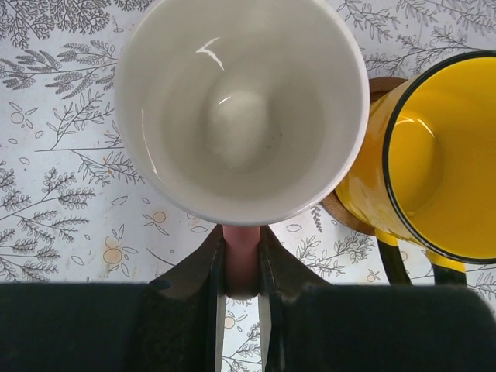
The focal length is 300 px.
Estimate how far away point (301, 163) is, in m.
0.120
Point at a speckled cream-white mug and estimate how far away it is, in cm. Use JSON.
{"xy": [242, 94], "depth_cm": 13.4}
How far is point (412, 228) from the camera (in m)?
0.122
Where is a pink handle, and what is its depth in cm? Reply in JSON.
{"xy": [242, 239], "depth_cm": 11.5}
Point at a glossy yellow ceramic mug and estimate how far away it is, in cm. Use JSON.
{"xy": [419, 182], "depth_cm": 20.0}
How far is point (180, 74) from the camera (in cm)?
11.3
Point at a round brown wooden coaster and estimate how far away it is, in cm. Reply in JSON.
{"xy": [381, 85], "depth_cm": 20.2}
